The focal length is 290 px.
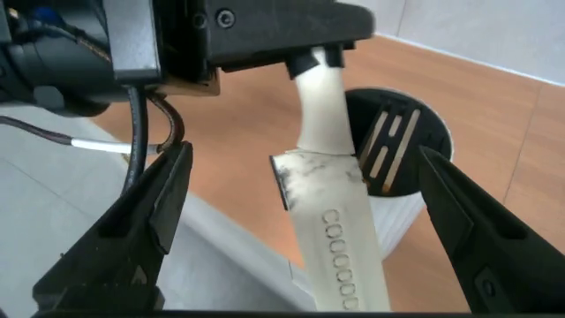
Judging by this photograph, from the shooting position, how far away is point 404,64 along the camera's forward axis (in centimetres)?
72.2

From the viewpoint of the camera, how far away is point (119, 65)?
0.114m

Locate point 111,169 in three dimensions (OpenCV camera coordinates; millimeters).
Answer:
(-655, 38, 1127)

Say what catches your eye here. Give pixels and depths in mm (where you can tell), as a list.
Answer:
- holder (402, 220): 273 mm
- blade (340, 256)

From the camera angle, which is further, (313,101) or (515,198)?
(515,198)

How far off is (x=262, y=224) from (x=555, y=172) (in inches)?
20.21

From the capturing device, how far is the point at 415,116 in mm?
316

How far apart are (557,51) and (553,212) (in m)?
0.335

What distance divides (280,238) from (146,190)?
38.3 centimetres

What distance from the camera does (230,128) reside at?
0.630m

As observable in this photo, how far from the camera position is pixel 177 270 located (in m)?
1.316

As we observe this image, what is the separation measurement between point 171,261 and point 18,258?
0.545 meters

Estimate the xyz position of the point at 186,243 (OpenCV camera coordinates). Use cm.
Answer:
(-44.5, 40.2, 138.5)

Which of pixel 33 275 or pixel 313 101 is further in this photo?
pixel 33 275

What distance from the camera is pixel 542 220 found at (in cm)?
44.3

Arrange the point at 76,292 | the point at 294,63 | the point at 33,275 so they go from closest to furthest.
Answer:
the point at 76,292, the point at 294,63, the point at 33,275

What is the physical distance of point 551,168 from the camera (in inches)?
19.76

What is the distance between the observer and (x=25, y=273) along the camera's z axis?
107.0cm
